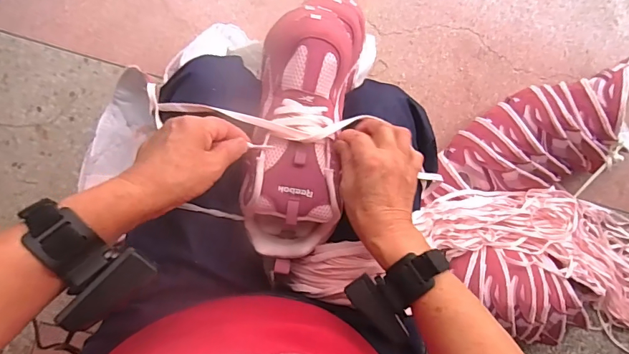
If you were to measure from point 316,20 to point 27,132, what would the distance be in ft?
2.394

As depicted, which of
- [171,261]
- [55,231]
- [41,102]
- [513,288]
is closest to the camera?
[55,231]

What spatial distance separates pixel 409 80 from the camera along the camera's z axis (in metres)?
0.968

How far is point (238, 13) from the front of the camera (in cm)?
96.7

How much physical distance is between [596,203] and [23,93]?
1.301 m

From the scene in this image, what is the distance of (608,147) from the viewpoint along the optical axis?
2.903 ft

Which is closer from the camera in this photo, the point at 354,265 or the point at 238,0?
the point at 354,265

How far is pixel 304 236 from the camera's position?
0.484m

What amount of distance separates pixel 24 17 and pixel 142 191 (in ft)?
2.678

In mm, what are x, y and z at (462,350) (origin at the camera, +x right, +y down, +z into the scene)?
(116, 136, 324)

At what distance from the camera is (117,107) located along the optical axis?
65.7cm

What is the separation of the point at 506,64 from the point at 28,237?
1.006 metres

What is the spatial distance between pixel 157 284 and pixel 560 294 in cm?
74.5

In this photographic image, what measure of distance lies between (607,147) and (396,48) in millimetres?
509

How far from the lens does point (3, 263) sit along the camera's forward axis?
0.294m

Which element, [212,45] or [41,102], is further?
[41,102]

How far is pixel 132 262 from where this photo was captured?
328 mm

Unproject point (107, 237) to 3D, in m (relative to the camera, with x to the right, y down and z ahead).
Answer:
(-0.152, 0.045, 0.331)

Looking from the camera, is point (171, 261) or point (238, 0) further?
point (238, 0)

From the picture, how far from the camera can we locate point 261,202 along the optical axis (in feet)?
1.403

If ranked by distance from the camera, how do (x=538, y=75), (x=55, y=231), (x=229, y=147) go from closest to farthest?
(x=55, y=231)
(x=229, y=147)
(x=538, y=75)

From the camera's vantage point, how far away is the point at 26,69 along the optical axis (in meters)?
0.917

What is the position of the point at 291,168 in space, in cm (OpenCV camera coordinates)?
(-2.2, -0.9, 42.7)
